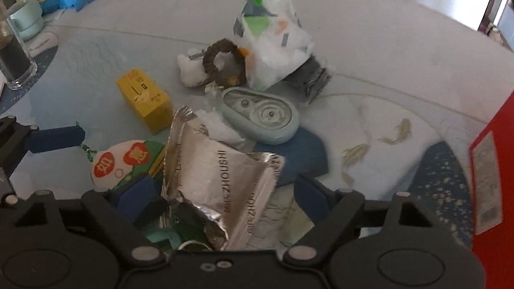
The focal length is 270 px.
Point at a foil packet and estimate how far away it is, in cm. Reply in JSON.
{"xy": [229, 186], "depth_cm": 18.5}
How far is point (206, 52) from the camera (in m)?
0.271
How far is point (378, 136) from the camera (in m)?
0.235
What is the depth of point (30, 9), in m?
0.396
